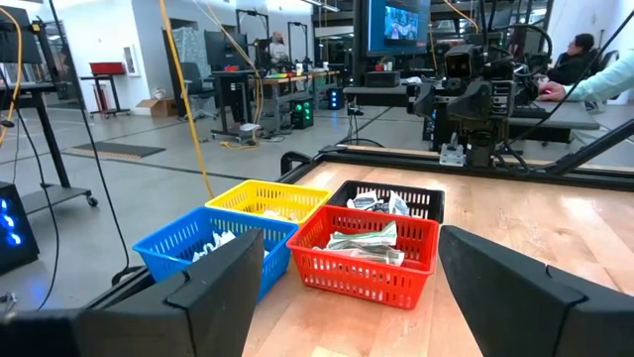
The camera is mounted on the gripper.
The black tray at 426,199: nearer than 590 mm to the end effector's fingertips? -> yes
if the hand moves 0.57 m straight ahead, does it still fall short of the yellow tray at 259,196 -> no
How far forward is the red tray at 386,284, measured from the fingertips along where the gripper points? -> 16.5 cm
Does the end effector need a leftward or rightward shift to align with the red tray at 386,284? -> right
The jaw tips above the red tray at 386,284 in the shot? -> yes
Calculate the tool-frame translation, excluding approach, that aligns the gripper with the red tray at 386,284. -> right 5.5 cm, down 14.7 cm
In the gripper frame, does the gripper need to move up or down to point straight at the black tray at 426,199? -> down
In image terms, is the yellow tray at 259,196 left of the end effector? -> yes
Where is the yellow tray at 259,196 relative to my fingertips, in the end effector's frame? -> left 11.1 cm, down 14.9 cm, forward 39.2 cm
